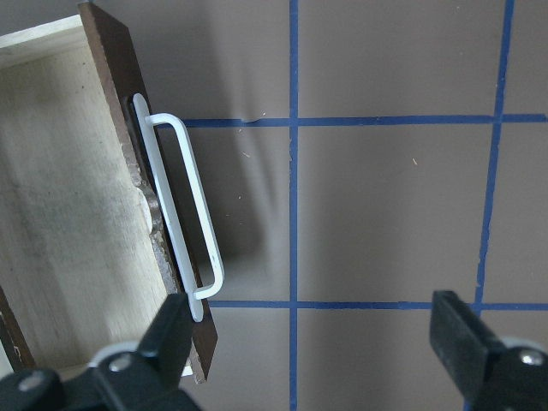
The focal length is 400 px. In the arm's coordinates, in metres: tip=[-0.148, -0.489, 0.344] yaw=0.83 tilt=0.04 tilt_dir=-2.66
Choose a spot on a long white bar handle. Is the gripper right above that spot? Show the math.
Long white bar handle: at (147, 122)
Spot straight below the gripper: (306, 182)
Error right in the picture ~ -0.132 m
Error up in the picture ~ 0.075 m
Picture right, in the arm's axes = (cos(yaw), sin(yaw)) = (cos(0.83), sin(0.83)) = (0.675, 0.738)
Picture up, in the arm's axes = (-sin(yaw), cos(yaw)) = (-0.738, 0.675)
Move = error right * picture right + error up * picture up = -0.132 * (0.675, 0.738) + 0.075 * (-0.738, 0.675) = (-0.144, -0.047) m
Goal = tip + move = (-0.148, -0.489) + (-0.144, -0.047) = (-0.292, -0.536) m
Length of the move = sqrt((-0.144)**2 + (-0.047)**2) = 0.151 m
Lined up (within 0.02 m)? 0.151 >= 0.02, so no
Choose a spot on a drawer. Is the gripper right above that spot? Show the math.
Drawer: at (88, 267)
Spot straight below the gripper: (306, 182)
Error right in the picture ~ -0.218 m
Error up in the picture ~ -0.067 m
Picture right, in the arm's axes = (cos(yaw), sin(yaw)) = (cos(0.83), sin(0.83)) = (0.675, 0.738)
Picture up, in the arm's axes = (-sin(yaw), cos(yaw)) = (-0.738, 0.675)
Move = error right * picture right + error up * picture up = -0.218 * (0.675, 0.738) + (-0.067) * (-0.738, 0.675) = (-0.098, -0.206) m
Goal = tip + move = (-0.148, -0.489) + (-0.098, -0.206) = (-0.246, -0.695) m
Length of the move = sqrt((-0.098)**2 + (-0.206)**2) = 0.228 m
Lined up (within 0.02 m)? 0.228 >= 0.02, so no
